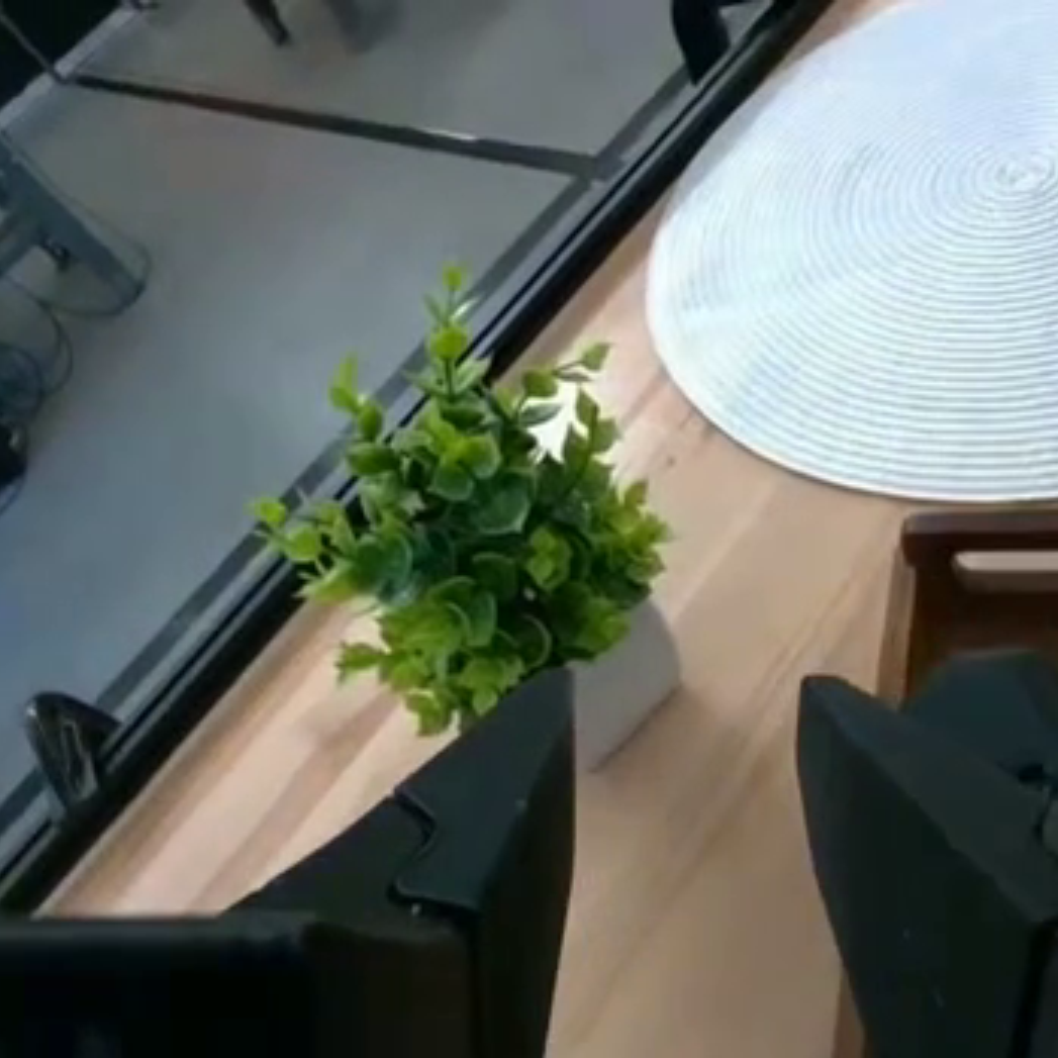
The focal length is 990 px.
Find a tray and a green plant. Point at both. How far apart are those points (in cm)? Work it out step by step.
Tray: at (1032, 592), depth ≈ 31.8 cm
Green plant: at (471, 547), depth ≈ 29.0 cm
Gap in the image plane ≈ 17.8 cm
Depth gap = 31.8 - 29.0 = 2.8 cm
Total distance = √(gap in the image plane² + depth gap²) = √(17.8² + 2.8²) = 18.0 cm
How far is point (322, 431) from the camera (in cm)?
216.4
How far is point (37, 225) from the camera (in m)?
2.83
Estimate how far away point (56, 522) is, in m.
2.38
